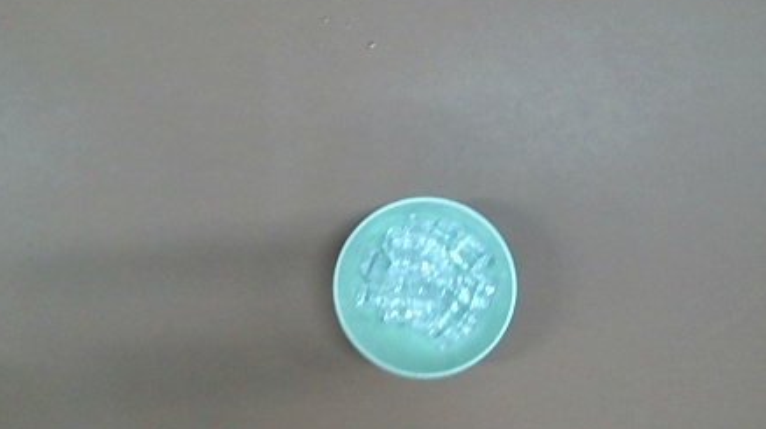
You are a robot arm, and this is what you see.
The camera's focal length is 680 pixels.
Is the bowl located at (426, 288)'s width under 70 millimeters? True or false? false
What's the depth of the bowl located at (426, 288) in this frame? About 53.2 centimeters from the camera.
